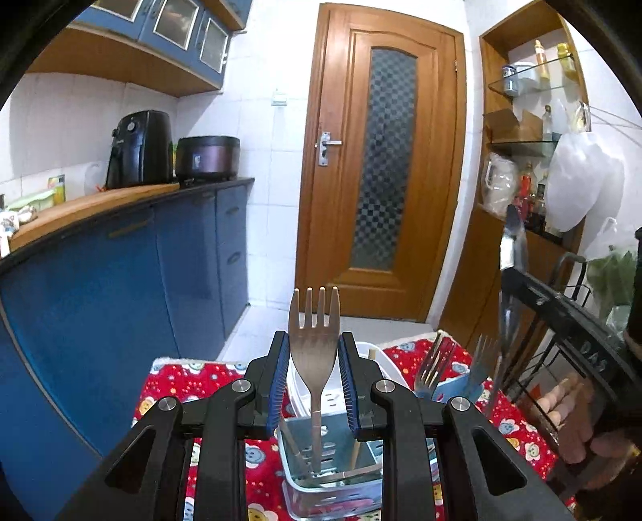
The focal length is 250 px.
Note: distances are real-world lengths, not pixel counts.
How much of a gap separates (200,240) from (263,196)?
0.560 m

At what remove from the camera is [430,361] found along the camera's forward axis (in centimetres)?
17.3

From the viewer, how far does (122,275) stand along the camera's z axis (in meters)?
0.436

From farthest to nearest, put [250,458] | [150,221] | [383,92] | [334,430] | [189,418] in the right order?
1. [383,92]
2. [150,221]
3. [250,458]
4. [334,430]
5. [189,418]

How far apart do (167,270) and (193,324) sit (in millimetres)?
273

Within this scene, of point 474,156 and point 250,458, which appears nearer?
point 250,458

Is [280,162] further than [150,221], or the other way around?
[280,162]

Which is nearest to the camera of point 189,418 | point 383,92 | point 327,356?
point 189,418

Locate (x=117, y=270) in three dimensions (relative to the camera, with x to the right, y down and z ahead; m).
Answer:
(-0.439, -0.009, 0.420)

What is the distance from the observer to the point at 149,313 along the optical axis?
55.0 centimetres

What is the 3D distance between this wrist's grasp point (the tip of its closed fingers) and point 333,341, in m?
0.017

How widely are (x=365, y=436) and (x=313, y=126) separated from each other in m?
1.296

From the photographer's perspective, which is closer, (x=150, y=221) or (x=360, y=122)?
(x=150, y=221)

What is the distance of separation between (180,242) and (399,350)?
0.675 metres

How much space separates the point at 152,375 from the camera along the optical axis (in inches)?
12.20

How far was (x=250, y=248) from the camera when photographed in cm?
139.7

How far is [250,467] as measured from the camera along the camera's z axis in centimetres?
21.4

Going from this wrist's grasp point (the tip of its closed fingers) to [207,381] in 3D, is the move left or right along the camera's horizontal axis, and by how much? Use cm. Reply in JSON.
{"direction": "left", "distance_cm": 16.1}

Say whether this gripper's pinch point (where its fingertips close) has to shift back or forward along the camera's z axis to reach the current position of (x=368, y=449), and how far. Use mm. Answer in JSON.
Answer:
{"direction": "forward", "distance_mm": 26}

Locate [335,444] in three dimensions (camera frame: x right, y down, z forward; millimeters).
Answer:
(17, 150, 181)

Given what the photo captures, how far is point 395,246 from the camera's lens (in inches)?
52.53

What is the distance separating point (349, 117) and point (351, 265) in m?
0.813

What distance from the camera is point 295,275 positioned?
1.424m

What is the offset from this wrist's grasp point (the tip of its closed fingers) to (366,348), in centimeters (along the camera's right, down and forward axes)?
(6.8, 6.6, 18.9)

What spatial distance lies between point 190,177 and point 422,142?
115.4 centimetres

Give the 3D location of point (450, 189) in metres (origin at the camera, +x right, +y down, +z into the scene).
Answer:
(0.743, -0.470, 1.170)

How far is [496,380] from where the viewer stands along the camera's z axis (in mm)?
145
